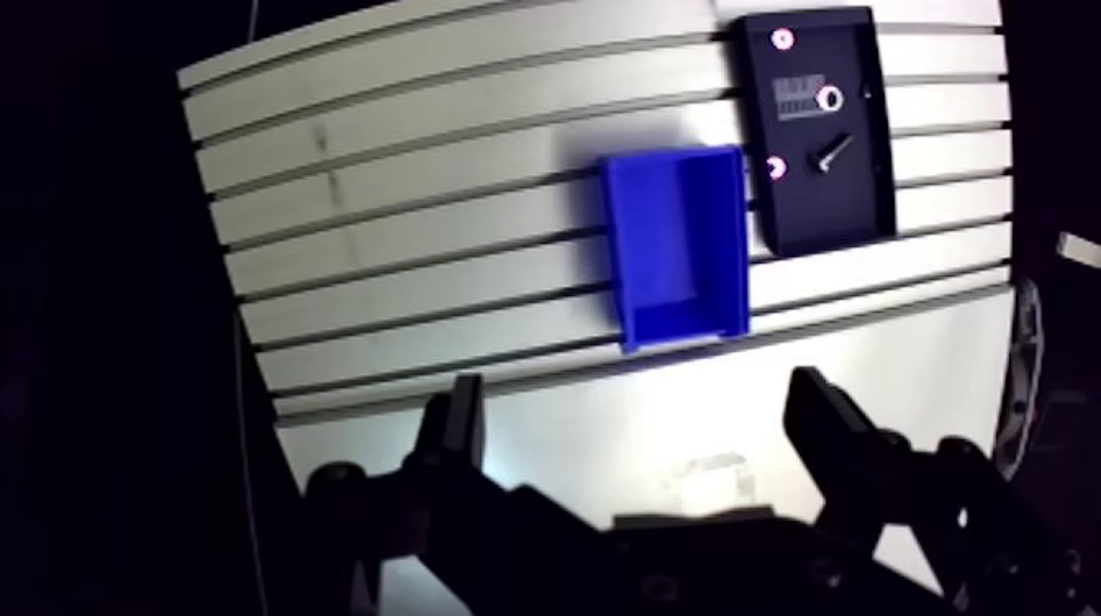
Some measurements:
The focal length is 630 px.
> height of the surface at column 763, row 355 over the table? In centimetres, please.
0.0 centimeters.
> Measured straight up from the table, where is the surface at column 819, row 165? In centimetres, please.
1.7 centimeters.
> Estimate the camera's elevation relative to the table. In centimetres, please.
52.1 centimeters.
